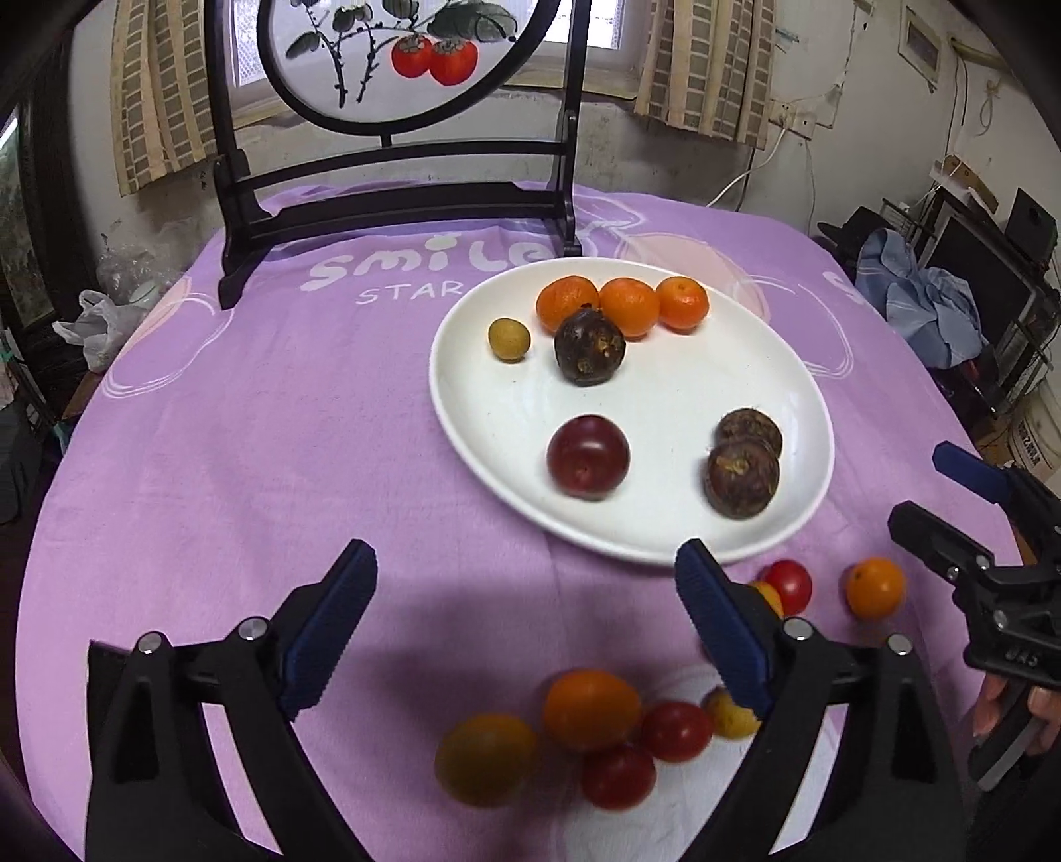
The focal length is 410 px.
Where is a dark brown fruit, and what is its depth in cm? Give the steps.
Position in the image: (591, 345)
Edge pixels: (561, 322), (613, 374)
Span in the image = √((613 - 561)² + (374 - 322)²) = 74 px
Real span ≈ 4.4 cm
Depth = focal length · real span / span in the image = 410 · 4.4 / 74 = 24.4 cm
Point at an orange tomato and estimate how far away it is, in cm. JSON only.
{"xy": [591, 711], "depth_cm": 12.1}
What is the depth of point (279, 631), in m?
0.068
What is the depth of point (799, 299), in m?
0.347
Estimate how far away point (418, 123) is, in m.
0.271
